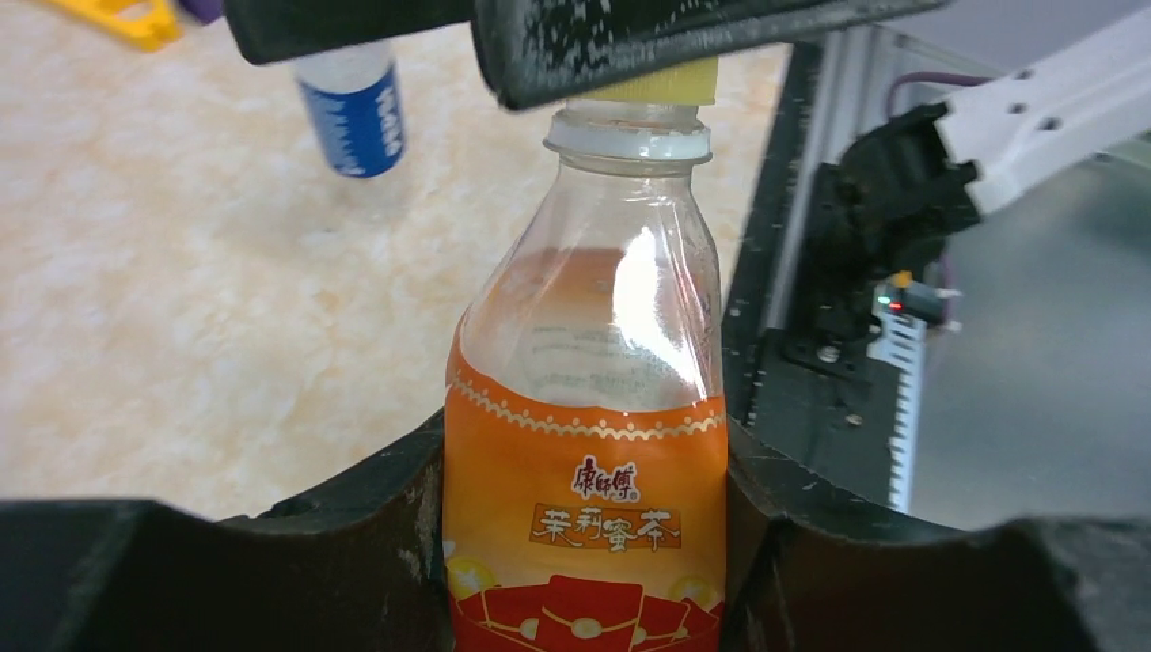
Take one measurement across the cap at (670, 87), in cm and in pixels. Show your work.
Real size ~ 2.0 cm
Edges: (598, 100), (716, 80)
Size in pixels = sqrt((716 - 598)**2 + (100 - 80)**2) = 120 px
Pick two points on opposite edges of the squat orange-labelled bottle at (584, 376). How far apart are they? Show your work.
Real size ~ 4.8 cm
Edges: (447, 376), (721, 376)
Size in pixels = 721 - 447 = 274 px
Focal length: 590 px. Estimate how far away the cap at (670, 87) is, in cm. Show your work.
Depth = focal length * real size / size in pixels = 590 * 2.0 / 120 = 9.8 cm
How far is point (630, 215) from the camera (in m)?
0.099
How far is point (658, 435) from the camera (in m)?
0.092
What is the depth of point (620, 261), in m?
0.098
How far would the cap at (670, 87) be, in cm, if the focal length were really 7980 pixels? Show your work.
Depth = focal length * real size / size in pixels = 7980 * 2.0 / 120 = 133.0 cm
